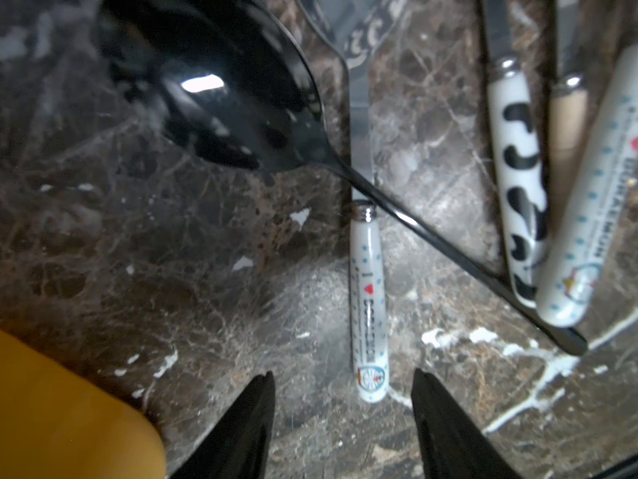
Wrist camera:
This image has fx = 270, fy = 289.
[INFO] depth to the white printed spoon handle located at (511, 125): 8.5 centimetres
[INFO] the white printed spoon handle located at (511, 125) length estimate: 7.3 centimetres
